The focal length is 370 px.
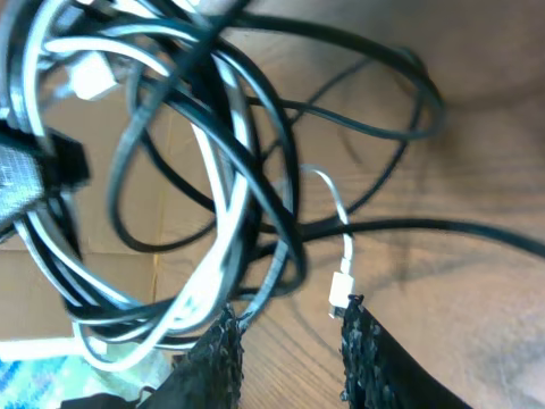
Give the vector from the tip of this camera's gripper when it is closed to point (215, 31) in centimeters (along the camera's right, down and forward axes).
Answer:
(-1.6, -7.9, 0.0)

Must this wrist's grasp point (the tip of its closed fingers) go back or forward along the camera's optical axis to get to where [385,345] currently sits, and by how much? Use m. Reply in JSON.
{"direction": "back", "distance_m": 0.026}

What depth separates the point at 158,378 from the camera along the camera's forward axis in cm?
93.6

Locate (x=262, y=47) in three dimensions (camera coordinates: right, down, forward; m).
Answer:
(-0.011, -0.182, 0.425)

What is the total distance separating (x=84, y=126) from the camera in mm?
900

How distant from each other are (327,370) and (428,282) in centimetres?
11.1

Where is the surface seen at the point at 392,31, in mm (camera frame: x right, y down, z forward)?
(74, -107, 225)

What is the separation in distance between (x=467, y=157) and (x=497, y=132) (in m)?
0.017

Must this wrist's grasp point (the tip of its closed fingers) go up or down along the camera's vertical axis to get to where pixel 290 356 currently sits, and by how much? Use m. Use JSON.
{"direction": "down", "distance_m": 0.089}

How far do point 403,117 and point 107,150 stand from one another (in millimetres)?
862

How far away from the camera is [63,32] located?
0.108m

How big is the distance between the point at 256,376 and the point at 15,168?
11.85 inches

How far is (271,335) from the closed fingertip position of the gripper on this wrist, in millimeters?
254

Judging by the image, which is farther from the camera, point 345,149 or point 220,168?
point 345,149

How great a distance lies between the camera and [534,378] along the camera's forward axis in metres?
0.135

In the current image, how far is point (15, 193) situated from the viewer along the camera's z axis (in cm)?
12.6

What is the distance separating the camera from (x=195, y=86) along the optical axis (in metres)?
0.098

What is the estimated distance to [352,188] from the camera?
24.7 centimetres

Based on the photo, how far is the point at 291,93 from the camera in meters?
0.344

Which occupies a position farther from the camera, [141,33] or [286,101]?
[286,101]

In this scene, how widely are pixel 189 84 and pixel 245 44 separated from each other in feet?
1.389

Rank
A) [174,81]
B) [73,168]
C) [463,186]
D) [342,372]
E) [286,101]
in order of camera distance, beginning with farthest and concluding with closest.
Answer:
[286,101], [342,372], [463,186], [73,168], [174,81]

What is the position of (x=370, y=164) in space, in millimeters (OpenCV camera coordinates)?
(62, -26, 232)

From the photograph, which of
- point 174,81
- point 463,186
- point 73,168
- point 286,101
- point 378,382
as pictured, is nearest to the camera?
point 378,382

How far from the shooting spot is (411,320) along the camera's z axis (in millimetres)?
191

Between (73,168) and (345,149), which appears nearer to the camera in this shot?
(73,168)

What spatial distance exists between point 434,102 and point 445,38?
0.033 m
